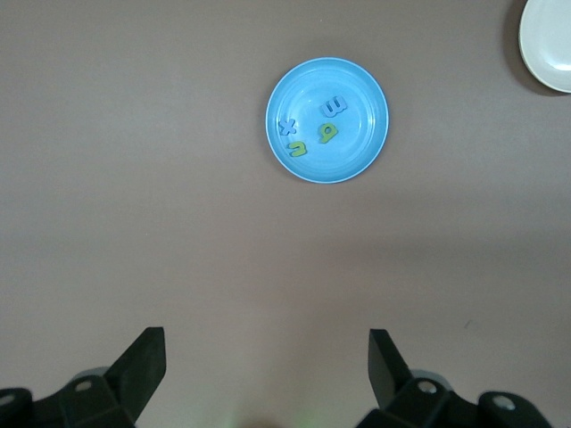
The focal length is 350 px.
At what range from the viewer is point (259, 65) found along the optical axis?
0.570m

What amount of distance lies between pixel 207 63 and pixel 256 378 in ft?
1.919

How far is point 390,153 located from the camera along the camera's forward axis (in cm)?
59.3

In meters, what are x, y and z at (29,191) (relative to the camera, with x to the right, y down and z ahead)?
(-0.463, -0.048, 0.614)

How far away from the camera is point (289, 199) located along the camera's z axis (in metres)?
0.609

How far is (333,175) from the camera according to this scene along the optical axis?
1.920ft

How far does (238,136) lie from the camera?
1.939 ft

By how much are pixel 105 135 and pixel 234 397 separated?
21.62 inches

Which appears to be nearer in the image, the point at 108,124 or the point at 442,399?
the point at 442,399

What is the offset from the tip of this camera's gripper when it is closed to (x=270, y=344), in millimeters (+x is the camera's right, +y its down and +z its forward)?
(-23, 181, 497)

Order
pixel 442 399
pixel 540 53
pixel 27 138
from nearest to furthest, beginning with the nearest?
1. pixel 442 399
2. pixel 540 53
3. pixel 27 138

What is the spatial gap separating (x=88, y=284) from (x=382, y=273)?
547mm

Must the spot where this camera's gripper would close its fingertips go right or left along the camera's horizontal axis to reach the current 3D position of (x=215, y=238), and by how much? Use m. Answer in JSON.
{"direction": "left", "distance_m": 0.121}

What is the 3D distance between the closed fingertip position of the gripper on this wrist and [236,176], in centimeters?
46.6

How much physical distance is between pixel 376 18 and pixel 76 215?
2.029 feet

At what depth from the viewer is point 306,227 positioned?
61.8 cm

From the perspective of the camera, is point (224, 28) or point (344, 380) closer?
point (224, 28)

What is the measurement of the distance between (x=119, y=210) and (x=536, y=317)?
79.4 cm

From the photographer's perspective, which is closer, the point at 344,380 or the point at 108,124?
the point at 108,124

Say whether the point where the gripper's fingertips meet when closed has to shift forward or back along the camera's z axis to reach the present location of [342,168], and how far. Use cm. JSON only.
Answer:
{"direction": "forward", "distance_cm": 42.1}

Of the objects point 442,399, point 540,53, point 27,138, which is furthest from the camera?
point 27,138

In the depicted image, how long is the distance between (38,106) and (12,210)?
0.196 m

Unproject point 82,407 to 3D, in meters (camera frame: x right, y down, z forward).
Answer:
(-0.056, 0.052, 0.094)

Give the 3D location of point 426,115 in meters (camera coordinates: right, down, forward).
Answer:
(0.232, -0.173, 0.580)

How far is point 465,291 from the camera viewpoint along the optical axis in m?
0.635

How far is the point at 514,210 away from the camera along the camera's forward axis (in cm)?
60.8

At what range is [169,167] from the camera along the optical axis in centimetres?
60.3
